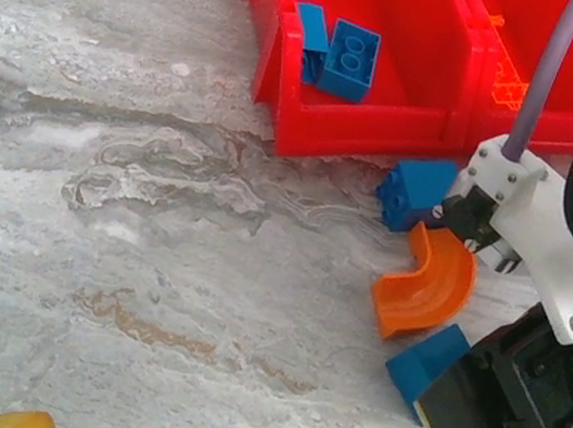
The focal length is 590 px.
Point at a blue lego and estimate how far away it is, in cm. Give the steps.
Location: (414, 186)
Endpoints: (416, 160), (418, 221)
Size in the image = sqrt((418 - 416)^2 + (221 - 160)^2) = 61 px
True size ≈ 3.6 cm
Depth = focal length * true size / size in the image = 590 * 3.6 / 61 = 34.8 cm
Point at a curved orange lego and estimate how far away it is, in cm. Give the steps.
Location: (414, 300)
Endpoints: (401, 274), (457, 312)
Size in the image = sqrt((457 - 401)^2 + (312 - 274)^2) = 68 px
True size ≈ 3.8 cm
Depth = focal length * true size / size in the image = 590 * 3.8 / 68 = 33.0 cm
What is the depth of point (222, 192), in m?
0.33
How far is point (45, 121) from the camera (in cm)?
31.1
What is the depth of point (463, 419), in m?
0.23
